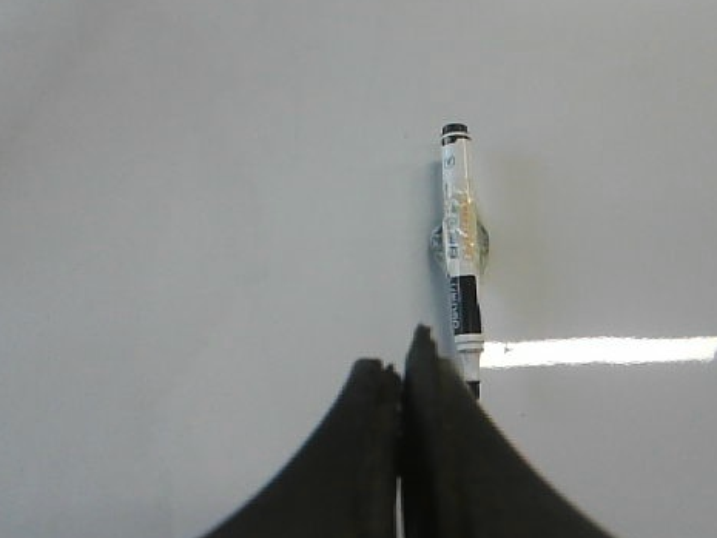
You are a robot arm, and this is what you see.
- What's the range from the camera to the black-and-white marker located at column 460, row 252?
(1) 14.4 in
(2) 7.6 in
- (1)
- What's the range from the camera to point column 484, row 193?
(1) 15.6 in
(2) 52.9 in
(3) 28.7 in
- (1)
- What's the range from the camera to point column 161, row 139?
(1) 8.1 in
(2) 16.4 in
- (2)
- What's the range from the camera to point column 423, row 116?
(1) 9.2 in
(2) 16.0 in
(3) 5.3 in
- (2)
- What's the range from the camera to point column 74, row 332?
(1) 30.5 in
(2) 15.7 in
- (2)
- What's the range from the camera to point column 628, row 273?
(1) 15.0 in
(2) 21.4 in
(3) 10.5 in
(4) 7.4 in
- (1)
